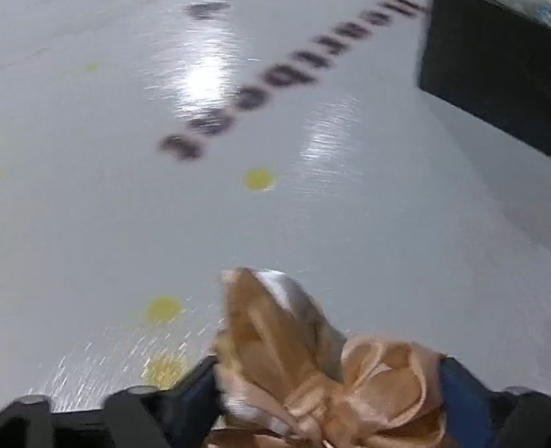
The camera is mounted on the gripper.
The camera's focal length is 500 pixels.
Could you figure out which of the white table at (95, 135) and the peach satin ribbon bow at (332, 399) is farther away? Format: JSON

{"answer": "white table"}

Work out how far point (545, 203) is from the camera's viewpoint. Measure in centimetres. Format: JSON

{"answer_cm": 22}

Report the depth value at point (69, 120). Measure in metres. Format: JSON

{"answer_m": 0.27}

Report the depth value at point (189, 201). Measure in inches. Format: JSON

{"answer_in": 9}

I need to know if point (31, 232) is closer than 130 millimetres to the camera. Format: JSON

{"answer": false}

